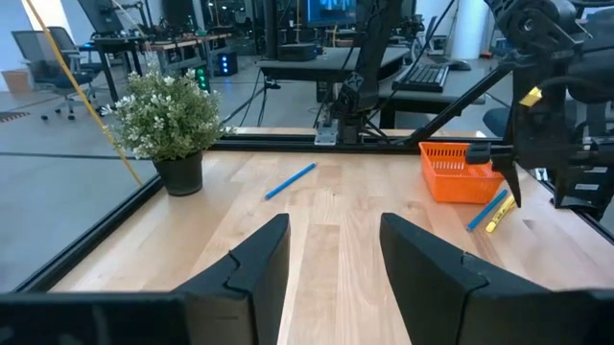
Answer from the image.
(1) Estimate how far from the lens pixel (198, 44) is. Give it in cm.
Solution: Close to 467.1cm.
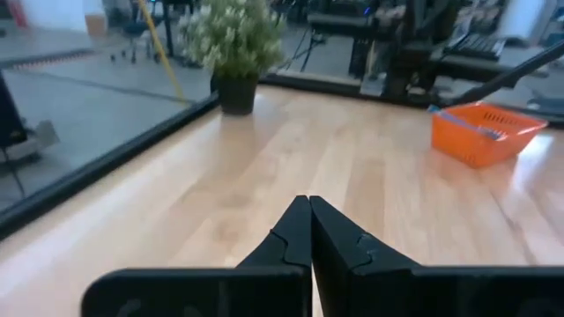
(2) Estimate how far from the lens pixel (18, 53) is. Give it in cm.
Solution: Close to 380.9cm.
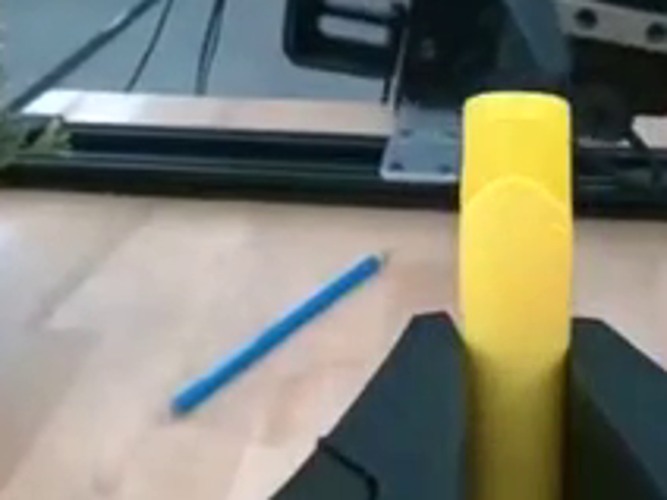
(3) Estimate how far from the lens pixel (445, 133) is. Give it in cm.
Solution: Close to 68.7cm.
